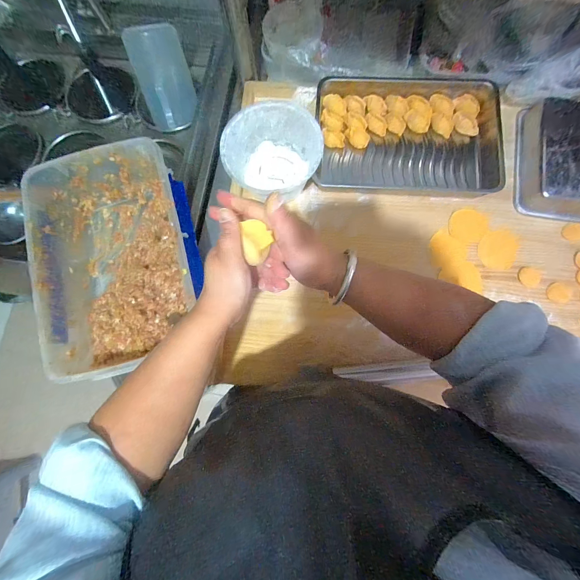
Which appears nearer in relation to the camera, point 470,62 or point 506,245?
point 506,245

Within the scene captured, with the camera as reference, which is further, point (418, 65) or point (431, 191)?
point (418, 65)

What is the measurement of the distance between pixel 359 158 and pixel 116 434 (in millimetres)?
559

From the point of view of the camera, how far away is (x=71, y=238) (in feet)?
1.620

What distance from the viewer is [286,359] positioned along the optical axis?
461 millimetres

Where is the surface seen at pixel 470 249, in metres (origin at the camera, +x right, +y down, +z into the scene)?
(0.328, -0.074, 0.473)

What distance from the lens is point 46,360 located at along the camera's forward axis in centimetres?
39.5

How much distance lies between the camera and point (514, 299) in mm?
457

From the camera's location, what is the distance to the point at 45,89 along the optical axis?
65.5 cm

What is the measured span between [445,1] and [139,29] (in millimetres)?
615

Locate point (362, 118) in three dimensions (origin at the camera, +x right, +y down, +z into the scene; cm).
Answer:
(14.2, -33.9, 51.4)

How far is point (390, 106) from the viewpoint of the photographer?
515 mm

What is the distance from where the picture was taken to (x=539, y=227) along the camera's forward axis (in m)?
0.486

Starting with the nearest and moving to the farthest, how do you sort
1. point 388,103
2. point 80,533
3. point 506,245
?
point 80,533 < point 506,245 < point 388,103

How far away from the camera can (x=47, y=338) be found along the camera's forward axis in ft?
1.325

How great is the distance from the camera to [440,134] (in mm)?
512

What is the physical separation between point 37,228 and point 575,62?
99.8 centimetres

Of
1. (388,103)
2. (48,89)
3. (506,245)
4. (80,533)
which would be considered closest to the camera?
(80,533)

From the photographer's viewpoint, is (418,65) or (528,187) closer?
(528,187)

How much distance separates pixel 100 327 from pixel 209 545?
15.92 inches

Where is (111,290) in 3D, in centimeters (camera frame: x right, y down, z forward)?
(-33.3, 0.2, 48.7)

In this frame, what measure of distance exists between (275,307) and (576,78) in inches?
28.05

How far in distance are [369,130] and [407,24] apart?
25.2 cm
